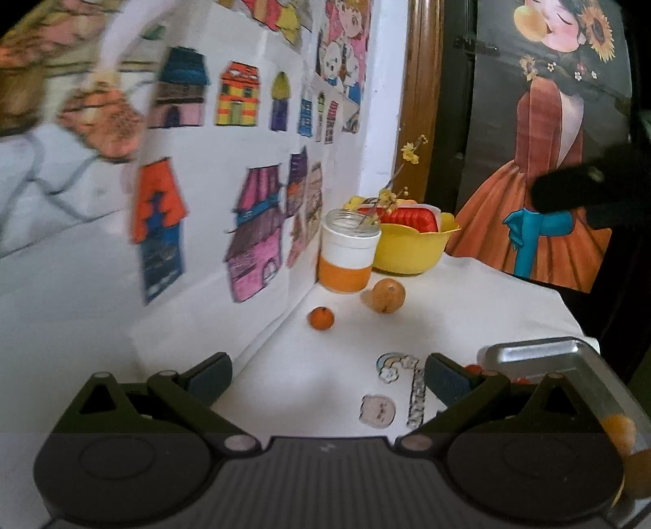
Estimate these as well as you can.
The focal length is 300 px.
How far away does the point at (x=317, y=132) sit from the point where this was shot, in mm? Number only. 316
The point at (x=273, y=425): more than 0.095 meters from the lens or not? yes
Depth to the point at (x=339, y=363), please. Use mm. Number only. 305
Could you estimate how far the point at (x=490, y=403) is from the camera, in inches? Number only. 2.9
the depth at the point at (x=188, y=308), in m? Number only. 0.184
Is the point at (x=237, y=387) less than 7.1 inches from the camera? no
